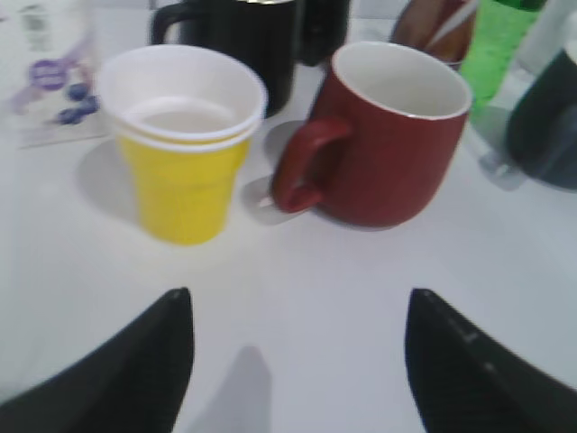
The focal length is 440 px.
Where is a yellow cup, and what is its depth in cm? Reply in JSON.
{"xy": [182, 145], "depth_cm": 17.9}
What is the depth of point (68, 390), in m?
0.073
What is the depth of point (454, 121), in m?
0.222
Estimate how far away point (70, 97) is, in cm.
25.6
